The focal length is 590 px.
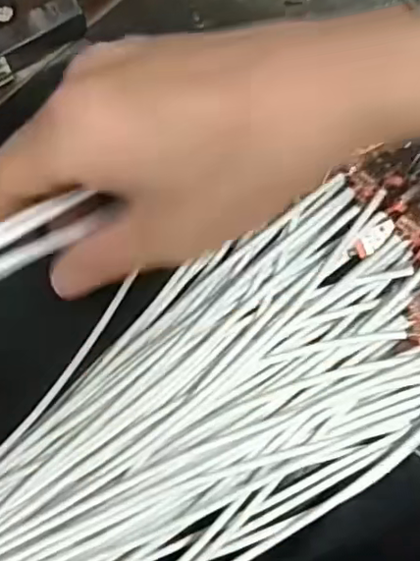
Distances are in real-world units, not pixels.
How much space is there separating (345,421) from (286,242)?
8.7 cm

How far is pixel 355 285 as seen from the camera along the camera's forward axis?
0.941 feet

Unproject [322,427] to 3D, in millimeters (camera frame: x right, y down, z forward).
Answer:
(50, 67, 276)

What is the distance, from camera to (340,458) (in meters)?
0.278

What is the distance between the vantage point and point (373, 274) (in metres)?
0.287

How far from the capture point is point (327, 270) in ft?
0.940

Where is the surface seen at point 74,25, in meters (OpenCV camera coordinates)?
(-0.073, -0.135, 0.309)

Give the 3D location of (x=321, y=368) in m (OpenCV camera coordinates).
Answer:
(0.050, 0.041, 0.279)

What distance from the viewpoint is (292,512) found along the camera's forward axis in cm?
27.5

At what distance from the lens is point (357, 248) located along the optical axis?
28.6 cm

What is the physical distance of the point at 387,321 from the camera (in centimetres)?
27.7

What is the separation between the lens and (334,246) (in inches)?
11.25

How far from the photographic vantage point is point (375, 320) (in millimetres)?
278
